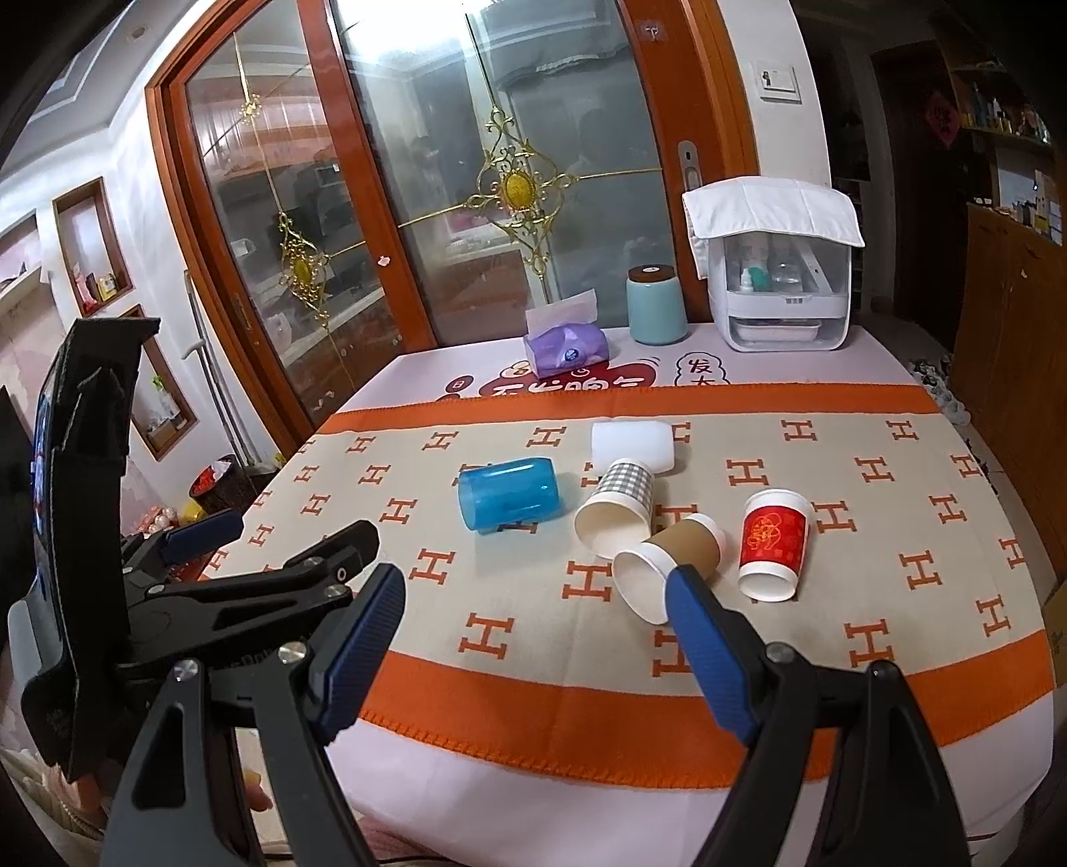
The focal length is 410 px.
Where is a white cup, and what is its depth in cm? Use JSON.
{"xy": [632, 445], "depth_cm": 43.2}
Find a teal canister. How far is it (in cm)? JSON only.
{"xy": [655, 304], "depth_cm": 66.5}
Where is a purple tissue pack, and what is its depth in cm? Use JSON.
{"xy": [567, 347], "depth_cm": 68.6}
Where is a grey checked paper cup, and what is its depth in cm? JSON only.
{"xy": [617, 509], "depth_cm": 36.2}
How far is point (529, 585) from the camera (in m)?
0.38
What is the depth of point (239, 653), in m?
0.08
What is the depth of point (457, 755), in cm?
25.8
